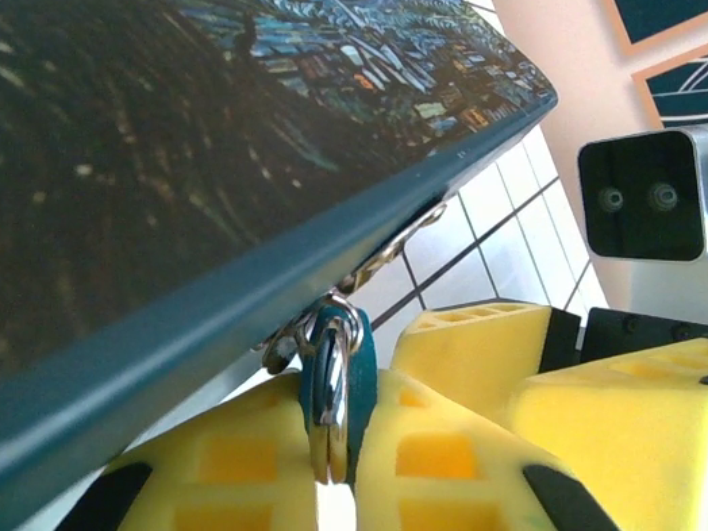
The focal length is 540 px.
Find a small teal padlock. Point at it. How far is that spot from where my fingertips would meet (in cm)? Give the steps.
Where the fingertips would meet: pixel (336, 404), depth ≈ 9.4 cm
Small teal padlock: pixel (338, 374), depth ≈ 7.5 cm
Ahead = object depth - fingertip depth = 7.5 - 9.4 = -1.9 cm
Right of the fingertips ≈ 0.0 cm
Down from the fingertips ≈ -1.1 cm
Straight-line distance = sqrt(ahead^2 + right^2 + down^2) = sqrt((-1.9)^2 + 0.0^2 + (-1.1)^2) = 2.2 cm
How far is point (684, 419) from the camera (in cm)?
9.6
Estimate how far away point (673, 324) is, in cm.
15.8
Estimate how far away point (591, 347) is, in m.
0.178
